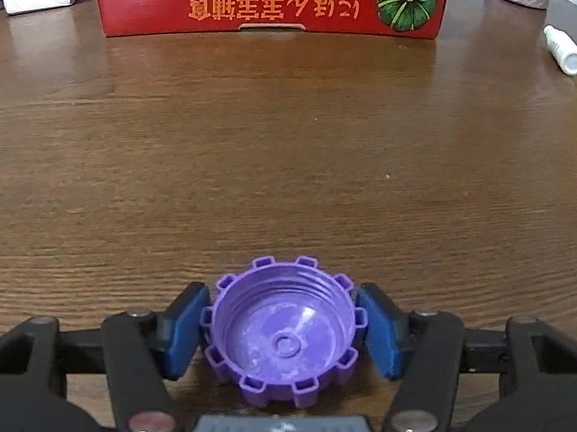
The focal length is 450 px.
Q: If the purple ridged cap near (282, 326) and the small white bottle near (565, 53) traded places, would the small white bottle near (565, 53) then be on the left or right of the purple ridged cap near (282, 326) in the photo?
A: left
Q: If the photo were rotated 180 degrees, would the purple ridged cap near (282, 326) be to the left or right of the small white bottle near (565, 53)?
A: right
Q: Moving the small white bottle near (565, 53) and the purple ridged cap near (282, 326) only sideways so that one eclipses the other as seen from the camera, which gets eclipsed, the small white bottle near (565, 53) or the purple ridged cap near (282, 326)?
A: the small white bottle
